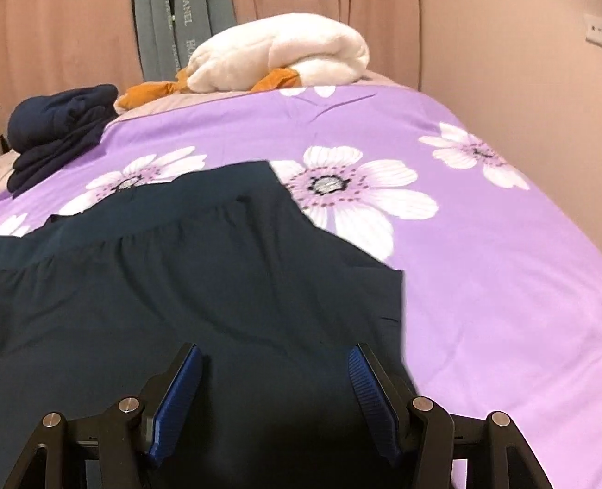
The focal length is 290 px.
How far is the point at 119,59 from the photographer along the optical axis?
0.904 metres

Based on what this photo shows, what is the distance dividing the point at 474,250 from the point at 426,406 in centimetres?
19.1

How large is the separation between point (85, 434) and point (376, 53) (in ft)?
4.907

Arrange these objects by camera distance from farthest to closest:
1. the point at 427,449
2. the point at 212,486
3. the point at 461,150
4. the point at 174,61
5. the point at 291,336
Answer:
the point at 174,61, the point at 461,150, the point at 291,336, the point at 212,486, the point at 427,449

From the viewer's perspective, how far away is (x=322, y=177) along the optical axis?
326 millimetres

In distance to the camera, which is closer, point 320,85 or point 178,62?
point 320,85

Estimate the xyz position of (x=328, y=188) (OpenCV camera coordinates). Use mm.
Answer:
(30, -61, 303)

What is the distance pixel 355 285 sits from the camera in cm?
15.7

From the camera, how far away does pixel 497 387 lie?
0.395ft

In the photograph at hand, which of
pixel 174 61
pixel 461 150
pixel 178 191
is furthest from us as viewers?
pixel 174 61

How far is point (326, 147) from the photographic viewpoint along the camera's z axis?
0.412 m

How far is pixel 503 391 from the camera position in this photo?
117 mm

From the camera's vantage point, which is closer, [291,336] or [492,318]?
[291,336]

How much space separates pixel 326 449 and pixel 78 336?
159 mm

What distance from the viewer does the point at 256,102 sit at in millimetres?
545

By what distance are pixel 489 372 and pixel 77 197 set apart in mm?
552

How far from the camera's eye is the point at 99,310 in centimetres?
14.8

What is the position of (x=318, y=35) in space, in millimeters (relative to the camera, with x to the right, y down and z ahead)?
(52, -492, 535)

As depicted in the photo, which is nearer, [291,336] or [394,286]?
[291,336]

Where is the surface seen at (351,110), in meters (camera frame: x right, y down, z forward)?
(0.106, -0.274, 0.533)

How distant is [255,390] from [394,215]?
20.4 centimetres

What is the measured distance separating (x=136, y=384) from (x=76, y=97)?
71.8 centimetres

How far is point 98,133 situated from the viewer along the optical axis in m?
0.488
